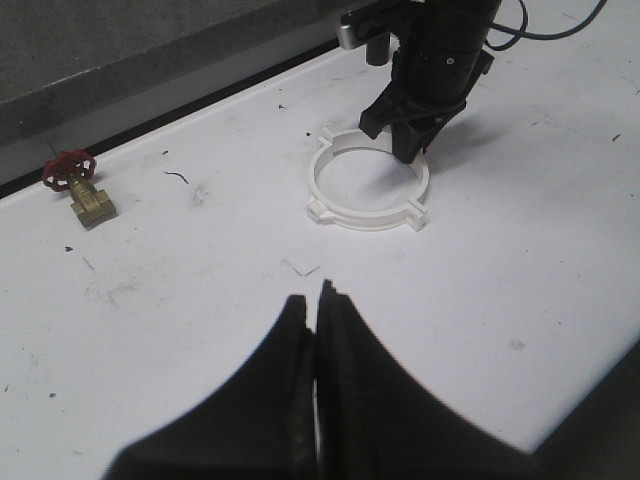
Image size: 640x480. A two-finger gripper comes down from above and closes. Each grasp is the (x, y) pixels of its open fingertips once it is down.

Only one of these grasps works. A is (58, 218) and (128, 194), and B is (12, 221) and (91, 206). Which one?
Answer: A

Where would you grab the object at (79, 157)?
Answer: [[56, 212], [132, 194]]

